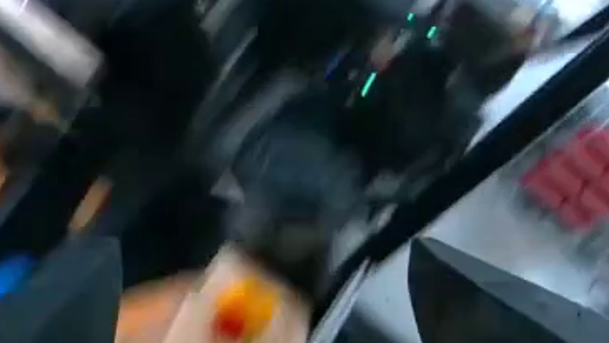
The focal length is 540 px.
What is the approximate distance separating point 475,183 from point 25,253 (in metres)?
0.625

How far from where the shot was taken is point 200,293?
0.677 meters

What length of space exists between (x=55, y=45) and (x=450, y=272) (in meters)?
0.878

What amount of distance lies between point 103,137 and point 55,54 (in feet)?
2.282

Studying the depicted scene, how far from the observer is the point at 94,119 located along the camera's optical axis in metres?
0.215

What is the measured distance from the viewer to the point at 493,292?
0.085 m

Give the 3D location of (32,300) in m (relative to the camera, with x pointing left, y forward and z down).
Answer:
(0.038, 0.071, 0.018)

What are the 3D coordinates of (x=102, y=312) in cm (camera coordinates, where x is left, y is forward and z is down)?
(3.4, 8.7, 2.4)

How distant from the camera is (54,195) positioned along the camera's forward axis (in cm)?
20.7

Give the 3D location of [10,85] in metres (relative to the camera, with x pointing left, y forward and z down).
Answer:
(0.406, 0.693, -0.119)

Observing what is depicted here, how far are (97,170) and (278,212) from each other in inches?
3.43

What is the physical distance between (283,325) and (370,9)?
0.608 m

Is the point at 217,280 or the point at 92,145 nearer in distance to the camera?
the point at 92,145

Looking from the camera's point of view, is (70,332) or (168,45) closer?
(70,332)

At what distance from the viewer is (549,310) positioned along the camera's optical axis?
79 mm

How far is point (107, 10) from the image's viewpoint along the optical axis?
0.183 m

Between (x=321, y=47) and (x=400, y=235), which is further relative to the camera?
(x=400, y=235)

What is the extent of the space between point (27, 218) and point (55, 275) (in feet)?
0.432

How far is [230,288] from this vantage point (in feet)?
2.352

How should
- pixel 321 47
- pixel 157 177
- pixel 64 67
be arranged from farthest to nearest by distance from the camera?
pixel 64 67 → pixel 321 47 → pixel 157 177

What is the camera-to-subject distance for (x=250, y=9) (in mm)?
239

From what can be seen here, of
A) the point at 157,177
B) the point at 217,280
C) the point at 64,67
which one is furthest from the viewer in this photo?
the point at 64,67

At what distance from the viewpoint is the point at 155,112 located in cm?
21.3
